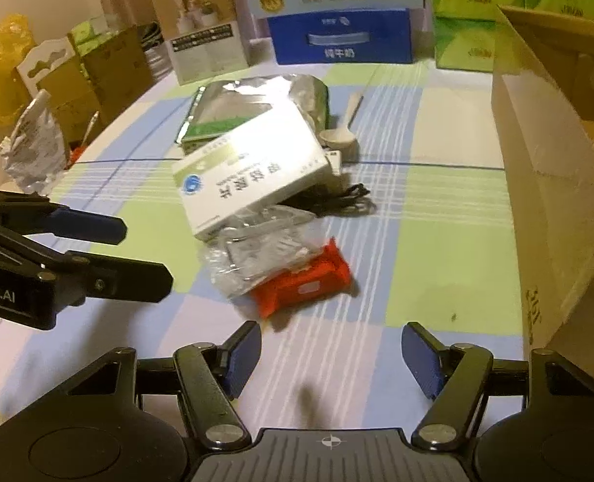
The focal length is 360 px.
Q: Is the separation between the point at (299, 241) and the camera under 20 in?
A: Yes
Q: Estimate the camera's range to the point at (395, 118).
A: 14.8 in
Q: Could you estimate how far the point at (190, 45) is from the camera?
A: 20.9 in
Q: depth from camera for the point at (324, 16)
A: 18.4 in
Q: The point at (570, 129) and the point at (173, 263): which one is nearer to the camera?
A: The point at (570, 129)
